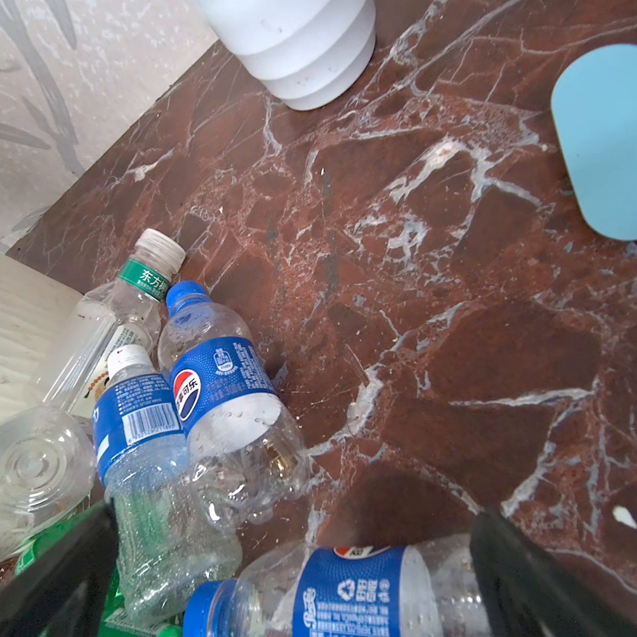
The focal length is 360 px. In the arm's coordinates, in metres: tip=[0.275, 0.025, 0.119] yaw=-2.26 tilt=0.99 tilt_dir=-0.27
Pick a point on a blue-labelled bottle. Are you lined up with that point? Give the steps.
Blue-labelled bottle: pixel (345, 590)
Going straight down, the gripper lands at: (401, 505)
Gap right in the image ≈ -0.008 m
Gap up in the image ≈ -0.025 m
Image right, in the arm's axes = (cos(yaw), sin(yaw)) = (cos(-2.26), sin(-2.26)) = (-0.636, -0.772)
Image up, in the arm's axes = (-sin(yaw), cos(yaw)) = (0.772, -0.636)
Move = gap right × image right + gap up × image up = -0.008 × (-0.636, -0.772) + (-0.025) × (0.772, -0.636) = (-0.014, 0.022) m
Target = tip + move = (0.275, 0.025) + (-0.014, 0.022) = (0.261, 0.047) m
Length of the move = √((-0.014)² + 0.022²) = 0.026 m
Lined up (within 0.02 m)? 0.026 ≥ 0.02, so no
